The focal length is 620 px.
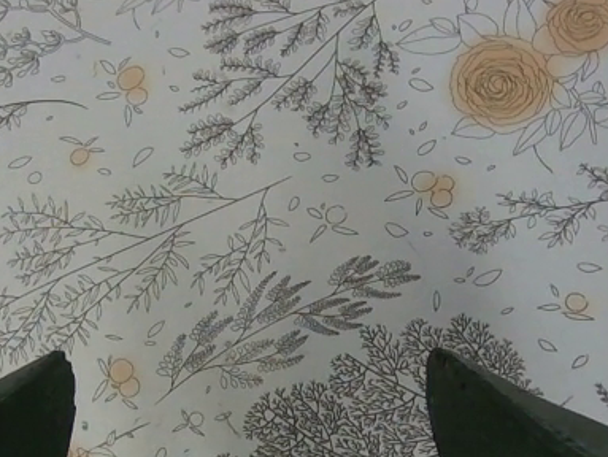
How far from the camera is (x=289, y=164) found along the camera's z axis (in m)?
0.261

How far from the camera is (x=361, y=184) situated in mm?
256

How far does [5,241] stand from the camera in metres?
0.263

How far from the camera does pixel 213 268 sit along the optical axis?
0.251 metres

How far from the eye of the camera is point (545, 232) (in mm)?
243

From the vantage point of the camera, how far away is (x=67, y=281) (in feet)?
0.837

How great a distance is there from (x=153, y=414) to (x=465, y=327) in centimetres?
12.5

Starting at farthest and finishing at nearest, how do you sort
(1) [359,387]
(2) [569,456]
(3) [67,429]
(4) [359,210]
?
1. (4) [359,210]
2. (1) [359,387]
3. (3) [67,429]
4. (2) [569,456]

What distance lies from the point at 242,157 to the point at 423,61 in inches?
3.35

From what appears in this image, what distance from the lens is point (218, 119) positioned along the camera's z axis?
271mm

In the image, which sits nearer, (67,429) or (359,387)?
(67,429)

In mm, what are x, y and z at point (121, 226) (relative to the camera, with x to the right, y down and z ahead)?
(-78, -1, 260)

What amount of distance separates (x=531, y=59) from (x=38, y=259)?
220 millimetres

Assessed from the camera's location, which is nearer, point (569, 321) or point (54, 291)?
point (569, 321)

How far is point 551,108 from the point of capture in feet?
0.846

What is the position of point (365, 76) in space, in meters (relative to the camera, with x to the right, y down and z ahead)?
(0.025, -0.063, 0.270)

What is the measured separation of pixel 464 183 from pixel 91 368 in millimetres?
166

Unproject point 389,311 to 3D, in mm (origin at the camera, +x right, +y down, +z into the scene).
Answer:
(32, 32, 239)

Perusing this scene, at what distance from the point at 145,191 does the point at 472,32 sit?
152 mm

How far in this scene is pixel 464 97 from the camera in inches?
10.35

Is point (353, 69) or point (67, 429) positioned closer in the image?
point (67, 429)

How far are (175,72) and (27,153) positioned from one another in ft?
0.249

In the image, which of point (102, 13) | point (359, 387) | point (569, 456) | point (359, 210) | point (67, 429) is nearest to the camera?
point (569, 456)
